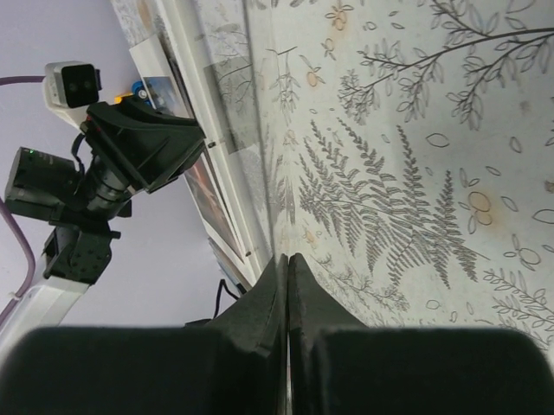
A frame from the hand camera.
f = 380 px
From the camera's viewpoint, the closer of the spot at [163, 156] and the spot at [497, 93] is the spot at [497, 93].
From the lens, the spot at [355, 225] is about 22 cm away.
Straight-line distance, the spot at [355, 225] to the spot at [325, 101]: 8 cm.
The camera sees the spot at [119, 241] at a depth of 88 cm.
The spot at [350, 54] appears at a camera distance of 16 cm.
